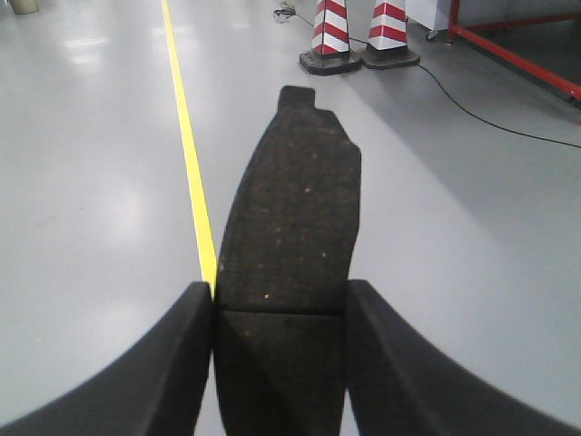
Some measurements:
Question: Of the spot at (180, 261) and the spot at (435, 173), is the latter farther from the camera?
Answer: yes

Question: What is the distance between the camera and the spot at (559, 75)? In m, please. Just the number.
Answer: 2.59

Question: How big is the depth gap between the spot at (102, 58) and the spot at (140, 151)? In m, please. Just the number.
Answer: 1.14

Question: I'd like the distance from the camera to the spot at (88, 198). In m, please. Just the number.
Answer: 1.92

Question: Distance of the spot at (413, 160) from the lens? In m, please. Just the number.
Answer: 2.05

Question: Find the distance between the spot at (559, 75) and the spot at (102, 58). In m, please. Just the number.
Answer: 3.05

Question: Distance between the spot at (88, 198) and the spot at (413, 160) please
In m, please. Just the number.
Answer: 1.44

